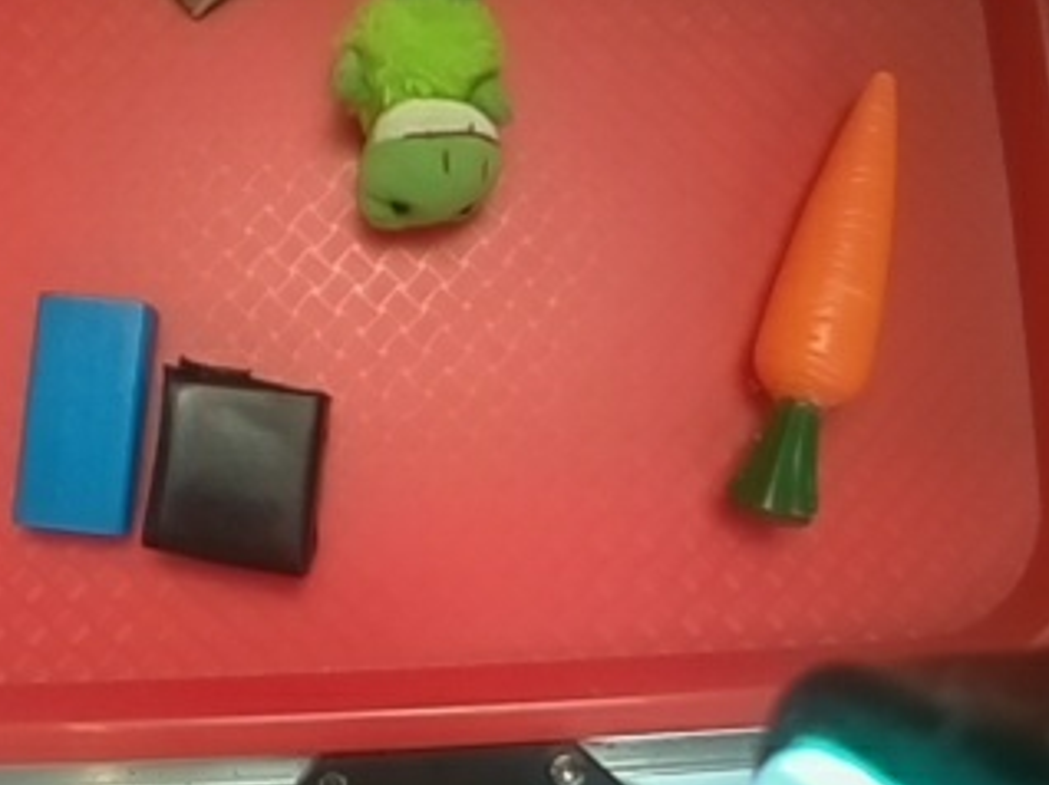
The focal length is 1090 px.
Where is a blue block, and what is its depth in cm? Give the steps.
Position in the image: (87, 410)
Edge pixels: (72, 532), (99, 299)
Size in the image = sqrt((99 - 72)**2 + (532 - 299)**2) = 235 px
True size ~ 6.1 cm
Distance = focal length * true size / size in the image = 1090 * 6.1 / 235 = 28.3 cm
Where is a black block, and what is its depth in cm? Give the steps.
Position in the image: (242, 466)
Edge pixels: (226, 564), (251, 378)
Size in the image = sqrt((251 - 226)**2 + (564 - 378)**2) = 188 px
True size ~ 4.9 cm
Distance = focal length * true size / size in the image = 1090 * 4.9 / 188 = 28.4 cm
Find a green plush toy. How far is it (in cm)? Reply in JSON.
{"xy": [423, 70], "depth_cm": 27.3}
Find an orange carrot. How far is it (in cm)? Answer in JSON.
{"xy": [826, 285], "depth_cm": 28.3}
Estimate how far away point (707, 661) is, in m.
0.289
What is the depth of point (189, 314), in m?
0.296
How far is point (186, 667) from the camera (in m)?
0.289
